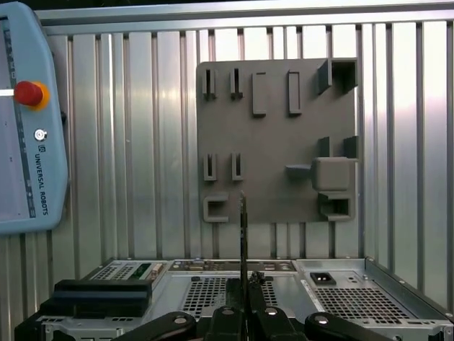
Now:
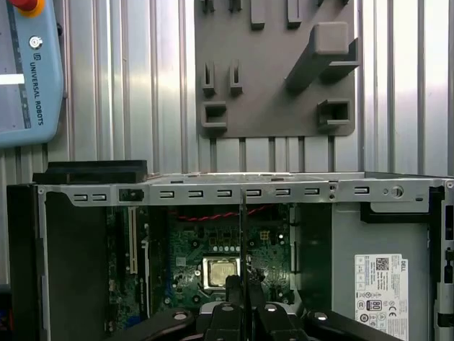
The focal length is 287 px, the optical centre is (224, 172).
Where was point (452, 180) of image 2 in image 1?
[451, 324]
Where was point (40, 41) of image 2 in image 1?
[45, 133]
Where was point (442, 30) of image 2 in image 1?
[441, 118]
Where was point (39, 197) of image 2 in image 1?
[47, 335]
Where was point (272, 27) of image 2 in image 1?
[273, 113]
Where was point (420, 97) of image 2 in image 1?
[420, 184]
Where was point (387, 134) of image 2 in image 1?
[387, 219]
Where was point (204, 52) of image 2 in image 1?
[206, 138]
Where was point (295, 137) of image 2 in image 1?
[296, 223]
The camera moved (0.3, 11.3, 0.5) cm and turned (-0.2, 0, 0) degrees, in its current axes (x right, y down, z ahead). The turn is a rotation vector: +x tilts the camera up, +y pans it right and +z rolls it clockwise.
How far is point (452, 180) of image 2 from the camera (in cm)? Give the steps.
In image 1: (451, 324)
Lens distortion: small
Corrected for the turn = (451, 324) rotated by (0.2, 0, 0) degrees = (451, 323)
Shift in y = 323 − 180 = 143 px
Pixels from centre = 323 − 172 = 151 px
Depth = (focal length × move down − pixels from centre × move ahead) / shift = (287 × 11.3 − 151 × 0.5) / 143 = (3243.1 − 75.5) / 143 = 3167.6 / 143 = 22.2 cm
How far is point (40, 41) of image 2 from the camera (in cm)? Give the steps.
In image 1: (45, 133)
Lens distortion: small
Corrected for the turn = (45, 133) rotated by (0.2, 0, 0) degrees = (45, 132)
Shift in y = 132 − 41 = 91 px
Pixels from centre = 132 − 172 = -40 px
Depth = (focal length × move down − pixels from centre × move ahead) / shift = (287 × 11.3 − (-40) × 0.5) / 91 = (3243.1 − (-20)) / 91 = 3263.1 / 91 = 35.9 cm
